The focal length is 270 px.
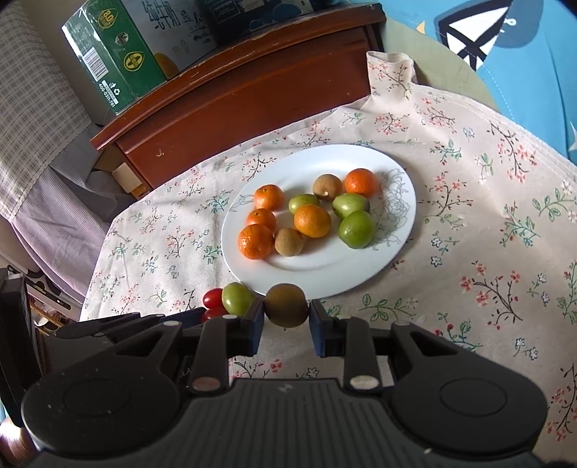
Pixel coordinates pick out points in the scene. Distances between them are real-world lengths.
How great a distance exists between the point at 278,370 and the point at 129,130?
0.401 metres

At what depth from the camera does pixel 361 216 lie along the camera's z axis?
21.2cm

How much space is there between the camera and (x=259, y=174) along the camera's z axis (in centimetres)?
33.4

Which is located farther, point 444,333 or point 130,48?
point 130,48

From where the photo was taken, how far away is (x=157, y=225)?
0.391 meters

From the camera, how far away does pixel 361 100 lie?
36.0 centimetres

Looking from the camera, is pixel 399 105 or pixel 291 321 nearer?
pixel 291 321

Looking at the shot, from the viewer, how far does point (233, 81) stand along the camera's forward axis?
32.5 centimetres

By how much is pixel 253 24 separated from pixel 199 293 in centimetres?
54.0

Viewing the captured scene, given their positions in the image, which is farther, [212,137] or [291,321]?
[212,137]

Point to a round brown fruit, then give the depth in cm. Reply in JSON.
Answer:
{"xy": [286, 304], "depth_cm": 13.5}

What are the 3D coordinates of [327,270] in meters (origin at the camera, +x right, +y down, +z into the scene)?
(0.035, 0.023, 0.221)

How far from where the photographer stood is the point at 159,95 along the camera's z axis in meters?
0.308

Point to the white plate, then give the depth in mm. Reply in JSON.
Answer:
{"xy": [309, 158], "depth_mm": 321}

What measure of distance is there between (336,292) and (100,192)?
60.2cm

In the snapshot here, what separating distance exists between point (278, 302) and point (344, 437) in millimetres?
98

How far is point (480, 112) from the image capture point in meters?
0.160

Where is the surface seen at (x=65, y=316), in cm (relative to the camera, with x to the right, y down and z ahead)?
(-78.0, 26.4, 68.6)

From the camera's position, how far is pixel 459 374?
52 millimetres
